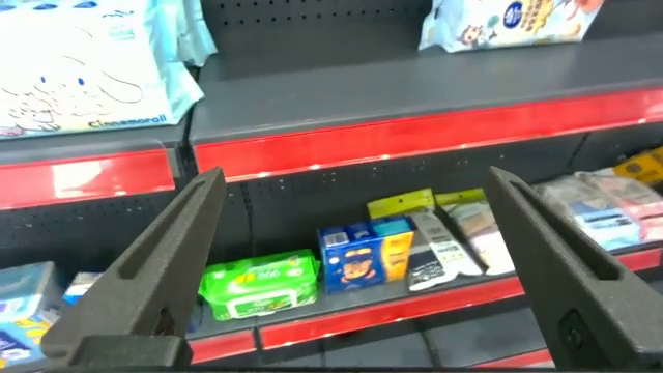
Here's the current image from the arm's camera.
> Tell me the distance between the camera and the spot at pixel [242, 277]. A rough figure will do.
587 mm.
> From where this photo was taken, how far away is the spot at pixel [293, 330]? A rough figure will do.
643 mm.
> Estimate, in the real 3D scene, the distance from the spot at pixel [149, 283] to the spot at pixel [49, 45]. A rough figure will do.
320 mm.
> What's the depth to the spot at pixel [430, 310]? A rough figure will do.
674 mm.
